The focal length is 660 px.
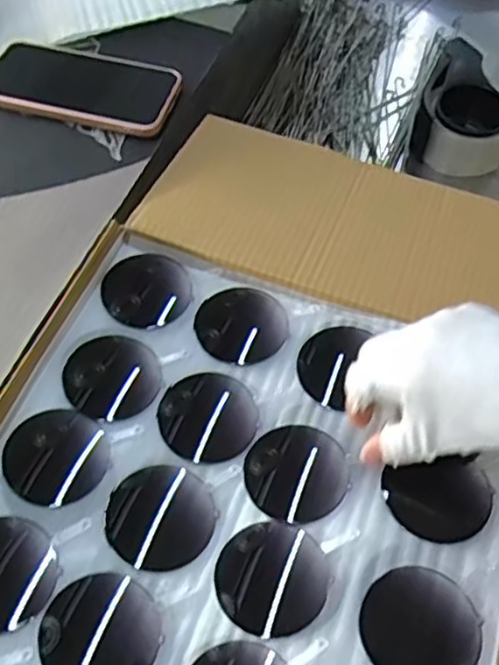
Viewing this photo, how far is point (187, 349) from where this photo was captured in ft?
1.505

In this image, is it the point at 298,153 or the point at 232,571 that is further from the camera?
the point at 298,153

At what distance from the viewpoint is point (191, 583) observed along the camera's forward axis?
37.4 centimetres

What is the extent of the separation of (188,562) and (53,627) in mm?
143

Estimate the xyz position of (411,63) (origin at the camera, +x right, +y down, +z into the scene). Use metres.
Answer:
(0.204, -0.339, 0.846)

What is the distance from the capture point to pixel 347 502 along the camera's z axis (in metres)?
0.398

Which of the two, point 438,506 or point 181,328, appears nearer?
point 438,506

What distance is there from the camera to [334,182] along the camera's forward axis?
57.5cm

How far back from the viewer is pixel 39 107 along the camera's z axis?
55.1cm

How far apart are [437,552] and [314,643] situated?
0.089 meters

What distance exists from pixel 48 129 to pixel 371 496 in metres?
0.399

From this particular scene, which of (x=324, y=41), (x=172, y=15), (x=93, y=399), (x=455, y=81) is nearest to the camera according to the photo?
(x=93, y=399)

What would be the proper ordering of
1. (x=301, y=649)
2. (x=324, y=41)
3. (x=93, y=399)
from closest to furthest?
(x=301, y=649) < (x=93, y=399) < (x=324, y=41)

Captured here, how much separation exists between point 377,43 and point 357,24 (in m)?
0.046

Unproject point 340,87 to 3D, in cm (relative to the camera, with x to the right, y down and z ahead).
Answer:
(11.0, -29.4, 80.1)

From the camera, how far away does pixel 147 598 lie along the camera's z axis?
0.366 m

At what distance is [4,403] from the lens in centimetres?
42.2

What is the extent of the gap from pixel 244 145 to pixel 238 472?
11.95 inches

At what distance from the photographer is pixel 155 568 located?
381 millimetres

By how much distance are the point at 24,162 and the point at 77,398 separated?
198 millimetres

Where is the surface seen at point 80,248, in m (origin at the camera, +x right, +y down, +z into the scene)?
(-0.126, -0.062, 0.488)

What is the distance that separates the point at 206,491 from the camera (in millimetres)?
407
